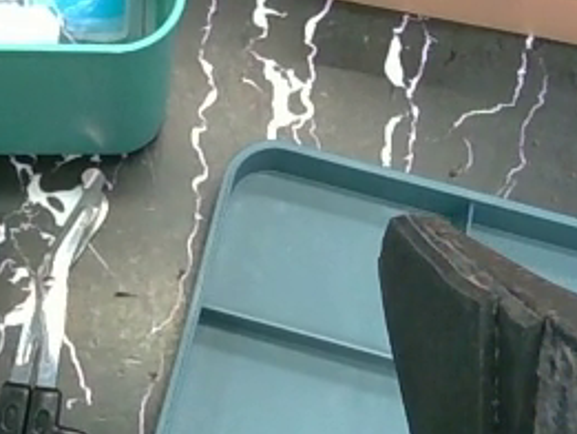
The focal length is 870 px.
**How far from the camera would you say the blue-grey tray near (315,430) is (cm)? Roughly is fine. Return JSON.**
{"result_cm": 38}

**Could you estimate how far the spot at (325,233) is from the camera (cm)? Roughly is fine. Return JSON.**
{"result_cm": 40}

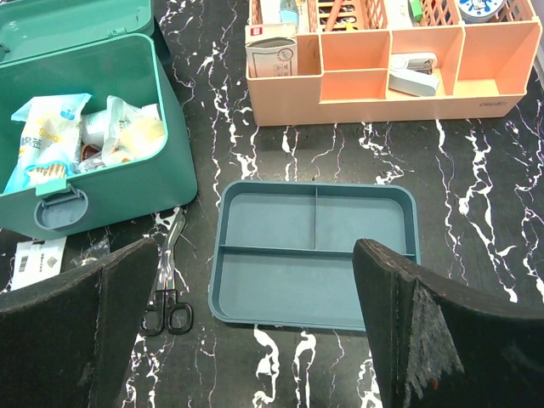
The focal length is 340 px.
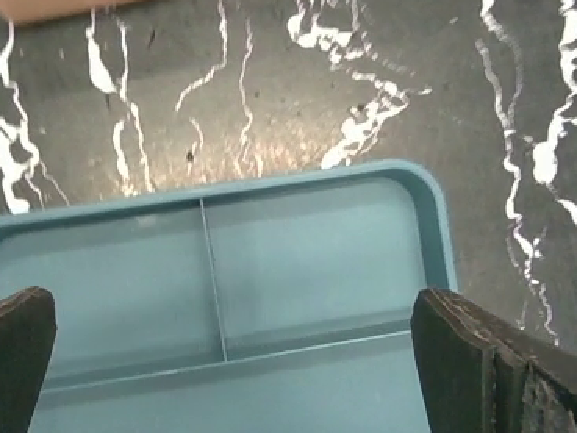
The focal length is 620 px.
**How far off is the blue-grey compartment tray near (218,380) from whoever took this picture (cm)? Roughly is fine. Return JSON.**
{"result_cm": 29}

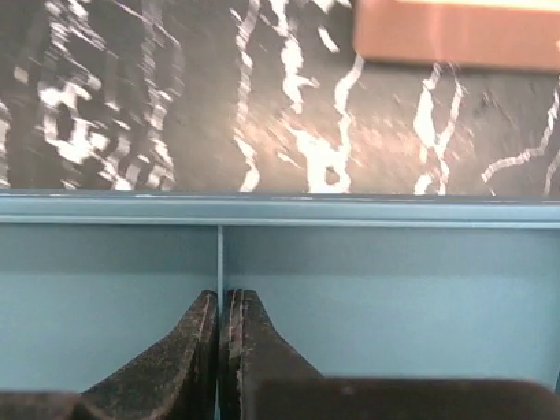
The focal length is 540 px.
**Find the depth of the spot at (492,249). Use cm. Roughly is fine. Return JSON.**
{"result_cm": 16}

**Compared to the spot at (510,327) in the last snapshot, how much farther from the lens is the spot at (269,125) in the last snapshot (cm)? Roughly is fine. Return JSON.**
{"result_cm": 12}

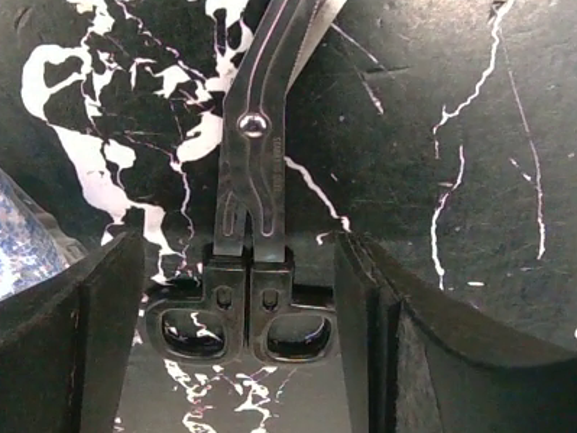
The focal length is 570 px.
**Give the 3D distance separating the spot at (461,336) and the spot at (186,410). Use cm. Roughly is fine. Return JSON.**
{"result_cm": 16}

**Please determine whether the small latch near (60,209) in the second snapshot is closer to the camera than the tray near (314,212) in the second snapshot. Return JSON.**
{"result": true}

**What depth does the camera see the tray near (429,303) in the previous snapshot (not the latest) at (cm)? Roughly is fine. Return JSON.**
{"result_cm": 16}

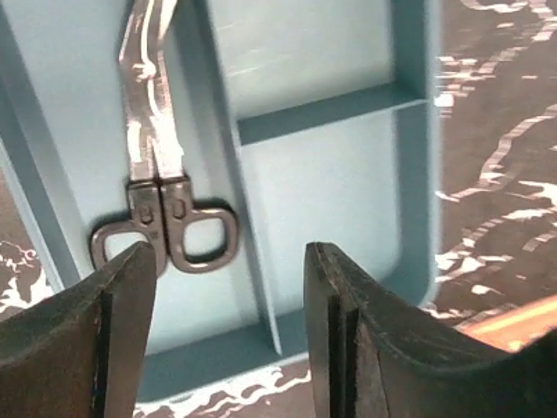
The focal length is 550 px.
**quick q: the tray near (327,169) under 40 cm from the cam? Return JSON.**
{"result": true}

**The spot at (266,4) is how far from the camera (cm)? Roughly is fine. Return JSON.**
{"result_cm": 20}

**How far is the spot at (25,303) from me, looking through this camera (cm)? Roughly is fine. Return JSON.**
{"result_cm": 23}

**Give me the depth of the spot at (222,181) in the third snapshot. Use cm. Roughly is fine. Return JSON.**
{"result_cm": 30}

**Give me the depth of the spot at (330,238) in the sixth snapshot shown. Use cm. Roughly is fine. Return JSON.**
{"result_cm": 26}

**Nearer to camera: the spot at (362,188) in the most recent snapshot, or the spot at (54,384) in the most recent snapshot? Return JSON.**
{"result": "spot at (54,384) in the most recent snapshot"}

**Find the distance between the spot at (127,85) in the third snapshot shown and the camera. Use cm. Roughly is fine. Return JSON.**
{"result_cm": 29}

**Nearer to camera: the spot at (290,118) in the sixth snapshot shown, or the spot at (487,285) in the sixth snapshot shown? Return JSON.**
{"result": "spot at (290,118) in the sixth snapshot shown"}

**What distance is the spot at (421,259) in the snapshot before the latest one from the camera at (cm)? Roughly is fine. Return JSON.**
{"result_cm": 16}

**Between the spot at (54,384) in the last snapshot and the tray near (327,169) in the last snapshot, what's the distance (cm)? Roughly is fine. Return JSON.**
{"result_cm": 18}

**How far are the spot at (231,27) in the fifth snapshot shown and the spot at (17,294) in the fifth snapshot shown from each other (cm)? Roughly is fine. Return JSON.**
{"result_cm": 7}

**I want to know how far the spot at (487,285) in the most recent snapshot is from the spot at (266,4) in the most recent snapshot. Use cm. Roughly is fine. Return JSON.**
{"result_cm": 20}

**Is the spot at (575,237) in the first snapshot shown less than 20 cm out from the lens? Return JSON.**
{"result": false}

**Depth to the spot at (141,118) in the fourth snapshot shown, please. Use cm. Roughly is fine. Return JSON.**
{"result_cm": 28}

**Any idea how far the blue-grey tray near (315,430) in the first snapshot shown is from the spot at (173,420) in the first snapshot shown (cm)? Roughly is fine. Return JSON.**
{"result_cm": 6}

